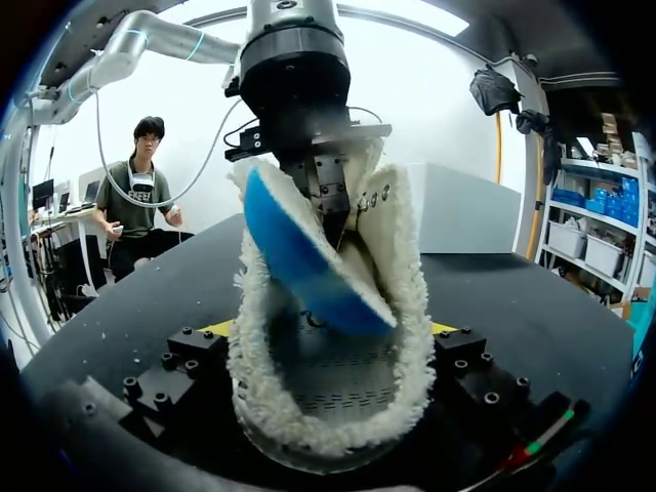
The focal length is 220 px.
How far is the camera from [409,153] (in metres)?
1.37

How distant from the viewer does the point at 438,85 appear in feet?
3.69

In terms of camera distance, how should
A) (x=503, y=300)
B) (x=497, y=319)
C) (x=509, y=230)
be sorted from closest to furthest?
1. (x=497, y=319)
2. (x=503, y=300)
3. (x=509, y=230)

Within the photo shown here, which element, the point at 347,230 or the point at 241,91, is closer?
the point at 241,91

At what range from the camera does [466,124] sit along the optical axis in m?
1.19

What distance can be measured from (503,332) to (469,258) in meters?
0.22

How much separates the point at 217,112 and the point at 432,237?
1.68 metres

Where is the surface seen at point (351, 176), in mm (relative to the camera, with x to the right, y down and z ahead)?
(18, -55, 169)

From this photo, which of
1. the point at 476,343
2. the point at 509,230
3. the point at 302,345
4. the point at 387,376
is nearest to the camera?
the point at 476,343

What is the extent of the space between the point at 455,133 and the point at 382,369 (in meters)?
1.73

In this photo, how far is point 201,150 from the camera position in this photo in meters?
1.33

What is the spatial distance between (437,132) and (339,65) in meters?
1.60

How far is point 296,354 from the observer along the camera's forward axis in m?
0.10

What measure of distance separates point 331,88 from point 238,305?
0.545ft

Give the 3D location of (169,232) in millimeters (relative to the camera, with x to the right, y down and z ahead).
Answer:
(-1020, -78, 1108)

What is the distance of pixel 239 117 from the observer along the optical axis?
1.26 m

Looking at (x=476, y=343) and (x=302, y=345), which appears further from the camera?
(x=302, y=345)

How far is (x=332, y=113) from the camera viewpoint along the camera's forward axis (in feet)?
0.46

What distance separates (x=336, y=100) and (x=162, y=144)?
78.37 inches

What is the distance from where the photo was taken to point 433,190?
296 millimetres

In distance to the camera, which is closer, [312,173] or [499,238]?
[312,173]

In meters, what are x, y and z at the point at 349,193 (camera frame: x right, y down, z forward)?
(0.017, -0.042, 0.173)

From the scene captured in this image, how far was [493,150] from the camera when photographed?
47.97 inches
